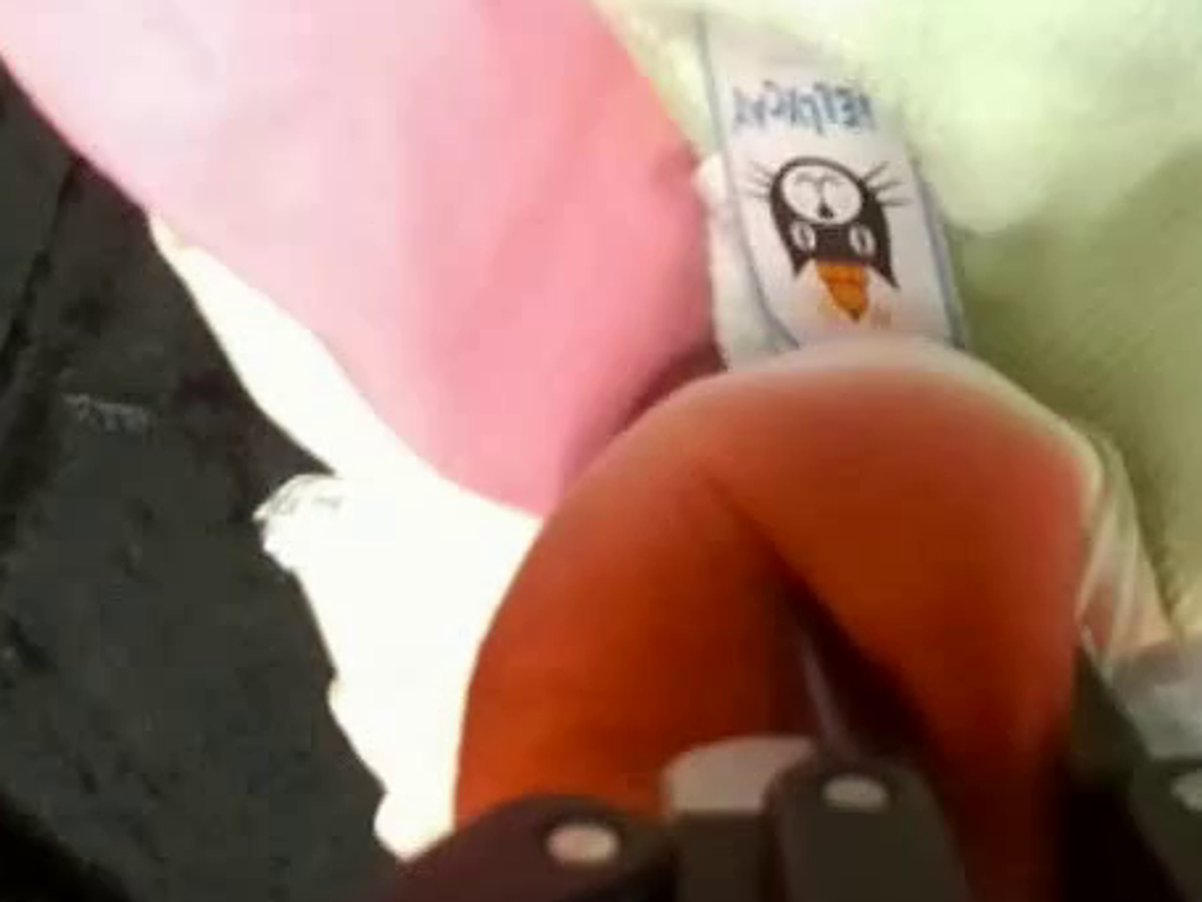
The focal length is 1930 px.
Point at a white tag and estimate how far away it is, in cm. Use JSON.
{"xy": [829, 193], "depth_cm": 18.9}
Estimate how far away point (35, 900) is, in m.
0.350
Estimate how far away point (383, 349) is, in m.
0.222
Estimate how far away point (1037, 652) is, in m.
0.142
